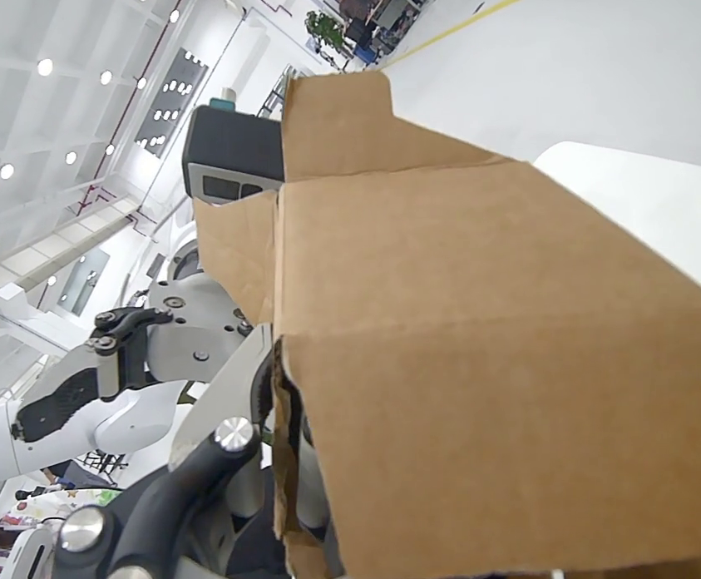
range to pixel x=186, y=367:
20.3 centimetres
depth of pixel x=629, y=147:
119.6 centimetres
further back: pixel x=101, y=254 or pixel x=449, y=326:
Pixel x=101, y=254
